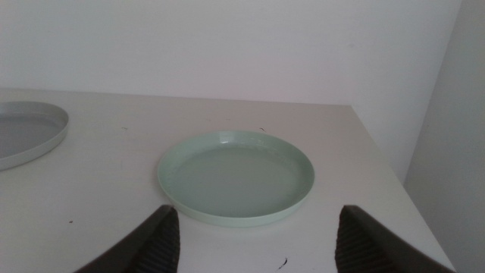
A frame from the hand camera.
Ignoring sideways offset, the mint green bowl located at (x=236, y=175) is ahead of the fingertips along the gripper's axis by 28.4 cm.
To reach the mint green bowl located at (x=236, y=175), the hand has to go left.
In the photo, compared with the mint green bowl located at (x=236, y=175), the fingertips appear lower.
